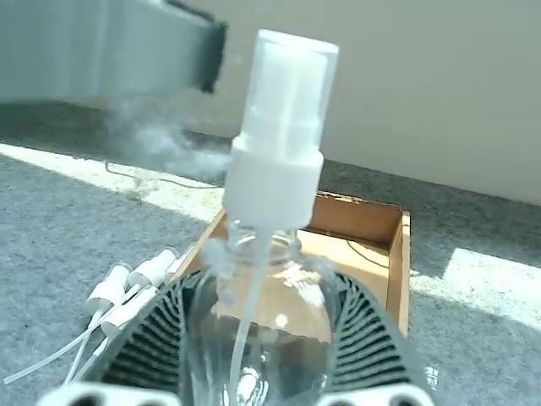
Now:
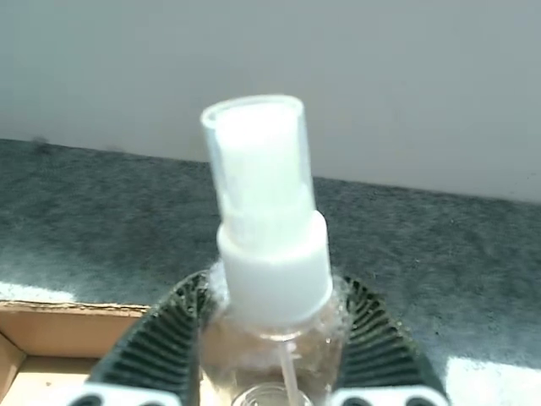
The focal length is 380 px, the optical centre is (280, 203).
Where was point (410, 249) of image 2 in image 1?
[442, 209]
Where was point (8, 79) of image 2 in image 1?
[235, 103]
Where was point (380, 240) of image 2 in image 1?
[426, 203]
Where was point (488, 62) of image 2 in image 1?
[489, 115]
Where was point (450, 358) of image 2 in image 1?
[456, 247]
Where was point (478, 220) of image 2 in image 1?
[485, 204]
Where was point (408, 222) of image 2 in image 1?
[443, 199]
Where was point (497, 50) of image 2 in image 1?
[494, 109]
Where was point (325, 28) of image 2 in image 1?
[408, 92]
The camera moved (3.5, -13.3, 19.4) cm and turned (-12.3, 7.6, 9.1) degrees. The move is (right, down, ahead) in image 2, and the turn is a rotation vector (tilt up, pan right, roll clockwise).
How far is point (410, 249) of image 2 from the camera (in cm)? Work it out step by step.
Match in image 1: (442, 209)
Lens distortion: small
Without the rotation = (442, 209) rotated by (12.3, -7.6, -9.1) degrees = (381, 107)
Disparity in y = 107 − 249 = -142 px
Pixels from centre = 107 − 203 = -96 px
Depth = (focal length × move down − pixels from centre × move ahead) / disparity = (380 × (-13.3) − (-96) × 19.4) / (-142) = (-5054 − (-1862.4)) / (-142) = -3191.6 / (-142) = 22.5 cm
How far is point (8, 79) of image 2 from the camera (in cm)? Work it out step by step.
Match in image 1: (235, 103)
Lens distortion: small
Without the rotation = (235, 103) rotated by (12.3, -7.6, -9.1) degrees = (152, 19)
Disparity in x = 152 − 8 = 144 px
Pixels from centre = 152 − 280 = -128 px
Depth = (focal length × move right − pixels from centre × move ahead) / disparity = (380 × 3.5 − (-128) × 19.4) / 144 = (1330 − (-2483.2)) / 144 = 3813.2 / 144 = 26.5 cm
